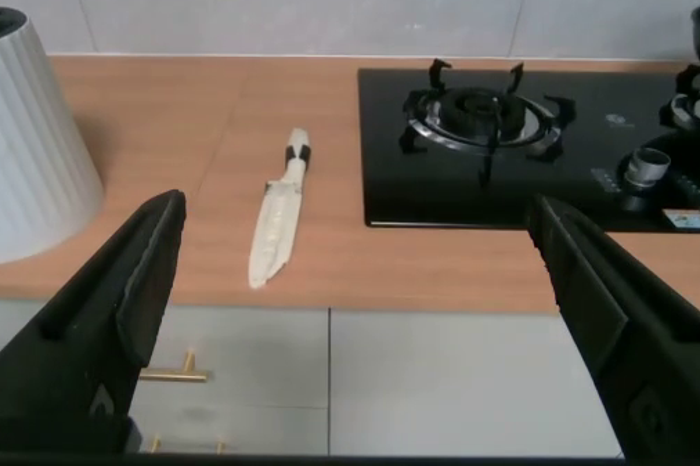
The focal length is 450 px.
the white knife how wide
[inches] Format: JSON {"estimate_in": 1.5}
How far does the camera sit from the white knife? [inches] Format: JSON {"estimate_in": 18.6}
